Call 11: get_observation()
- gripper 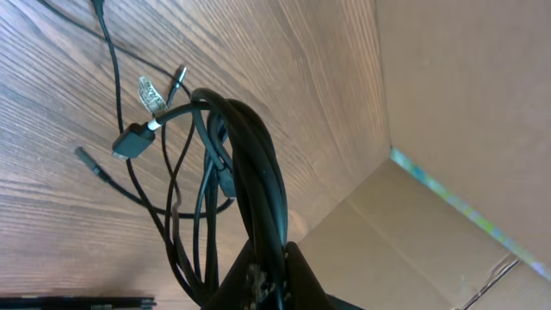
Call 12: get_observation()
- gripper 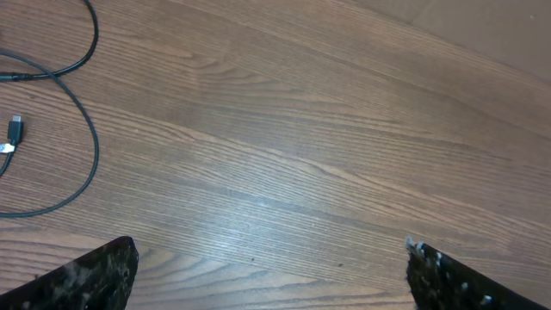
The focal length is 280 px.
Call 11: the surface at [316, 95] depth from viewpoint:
544 mm.
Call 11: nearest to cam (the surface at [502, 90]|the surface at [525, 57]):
The surface at [525, 57].
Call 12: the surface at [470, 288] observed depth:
67 mm.
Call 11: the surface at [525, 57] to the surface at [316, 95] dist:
306 mm.
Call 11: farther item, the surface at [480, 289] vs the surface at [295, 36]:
The surface at [480, 289].
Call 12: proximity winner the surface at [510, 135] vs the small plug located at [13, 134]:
The small plug located at [13, 134].
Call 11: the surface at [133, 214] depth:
459 mm.
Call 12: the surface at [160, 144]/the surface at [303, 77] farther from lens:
The surface at [303, 77].
